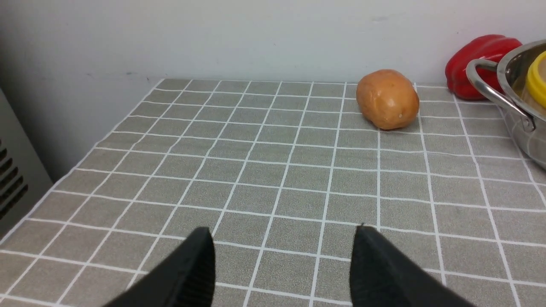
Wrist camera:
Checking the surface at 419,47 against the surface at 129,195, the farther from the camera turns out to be the surface at 419,47.
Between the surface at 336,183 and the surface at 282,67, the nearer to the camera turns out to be the surface at 336,183.
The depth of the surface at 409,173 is 38.4 centimetres.
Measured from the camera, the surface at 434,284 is 8.3 centimetres away.
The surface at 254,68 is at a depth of 59.0 centimetres.
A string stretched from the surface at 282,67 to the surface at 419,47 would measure 19.5 centimetres.
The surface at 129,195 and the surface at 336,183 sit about 20.6 centimetres from each other.
